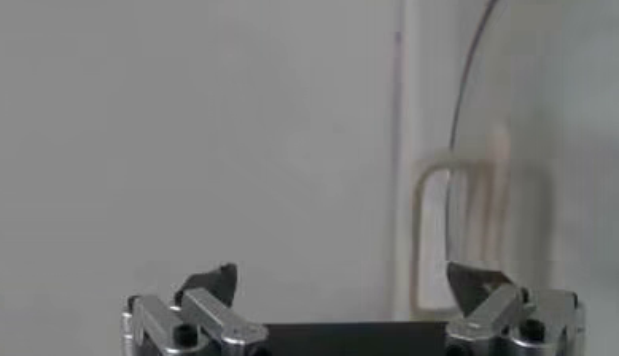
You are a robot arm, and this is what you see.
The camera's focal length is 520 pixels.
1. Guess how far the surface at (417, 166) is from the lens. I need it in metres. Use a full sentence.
Measured from the camera, the surface at (417, 166) is 0.515 m away.
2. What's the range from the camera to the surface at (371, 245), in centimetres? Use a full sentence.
Along the camera's viewing axis, the surface at (371, 245) is 63.7 cm out.
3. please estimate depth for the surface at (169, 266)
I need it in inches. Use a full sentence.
The surface at (169, 266) has a depth from the camera of 24.9 in.
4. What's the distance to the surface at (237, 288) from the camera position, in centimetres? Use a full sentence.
The distance from the camera to the surface at (237, 288) is 64.1 cm.
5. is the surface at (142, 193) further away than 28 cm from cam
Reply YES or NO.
YES
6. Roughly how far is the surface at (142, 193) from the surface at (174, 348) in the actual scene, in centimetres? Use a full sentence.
The segment joining the surface at (142, 193) and the surface at (174, 348) has a length of 48.8 cm.
